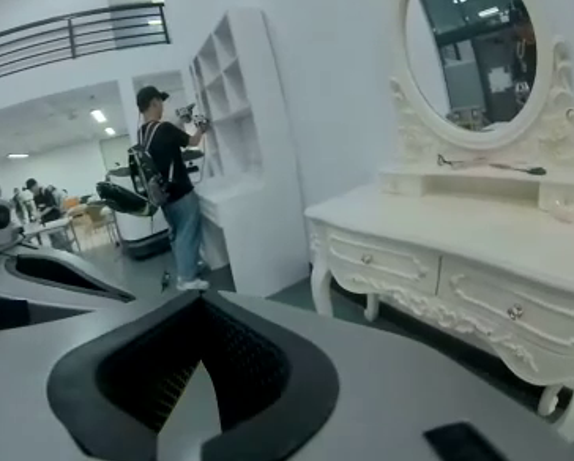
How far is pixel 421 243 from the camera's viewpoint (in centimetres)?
60.7

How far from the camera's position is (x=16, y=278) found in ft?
0.304

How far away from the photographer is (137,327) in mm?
69

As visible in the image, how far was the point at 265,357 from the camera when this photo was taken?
7.8 cm

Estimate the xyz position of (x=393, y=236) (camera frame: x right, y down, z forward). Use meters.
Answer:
(0.285, 0.022, 0.665)

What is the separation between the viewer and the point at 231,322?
0.088 m

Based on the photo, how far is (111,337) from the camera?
0.060m

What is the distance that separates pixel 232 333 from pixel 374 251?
0.692 m

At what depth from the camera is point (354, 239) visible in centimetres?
77.4

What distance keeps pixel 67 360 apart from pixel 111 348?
13mm

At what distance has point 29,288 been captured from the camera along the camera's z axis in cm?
9.3

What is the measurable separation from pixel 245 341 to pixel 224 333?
0.012 metres

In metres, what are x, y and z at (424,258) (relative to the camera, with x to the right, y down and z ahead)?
(0.344, 0.078, 0.609)

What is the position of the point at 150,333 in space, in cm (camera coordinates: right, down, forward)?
(-4.1, 3.6, 7.0)

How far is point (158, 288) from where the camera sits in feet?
6.801
